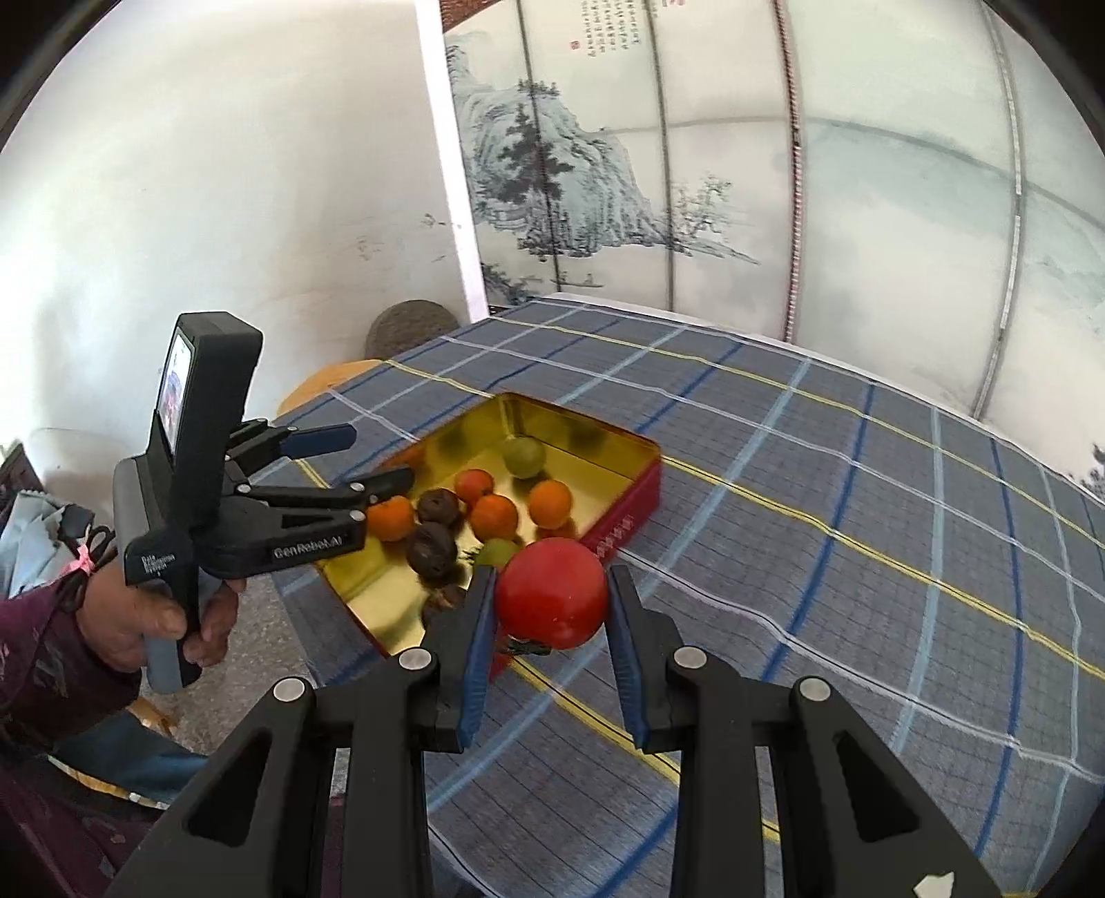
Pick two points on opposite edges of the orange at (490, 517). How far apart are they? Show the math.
Physical size ~ 3.6 cm
Opposite edges: (469, 520), (518, 514)
Size in pixels = sqrt((518 - 469)**2 + (520 - 514)**2) = 49 px
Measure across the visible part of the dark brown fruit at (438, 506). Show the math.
Physical size ~ 3.6 cm
Opposite edges: (418, 502), (461, 511)
Size in pixels = sqrt((461 - 418)**2 + (511 - 502)**2) = 44 px
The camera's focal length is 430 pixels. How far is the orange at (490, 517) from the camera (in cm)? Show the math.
Depth = focal length * physical size / size in pixels = 430 * 3.6 / 49 = 31.6 cm
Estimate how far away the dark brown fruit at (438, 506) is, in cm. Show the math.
Depth = focal length * physical size / size in pixels = 430 * 3.6 / 44 = 35.2 cm
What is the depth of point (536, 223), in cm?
142.3
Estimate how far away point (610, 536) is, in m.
0.276
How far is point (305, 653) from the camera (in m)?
0.245
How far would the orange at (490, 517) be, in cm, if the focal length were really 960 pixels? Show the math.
Depth = focal length * physical size / size in pixels = 960 * 3.6 / 49 = 70.5 cm
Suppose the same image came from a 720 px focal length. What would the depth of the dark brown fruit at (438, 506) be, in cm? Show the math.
Depth = focal length * physical size / size in pixels = 720 * 3.6 / 44 = 58.9 cm
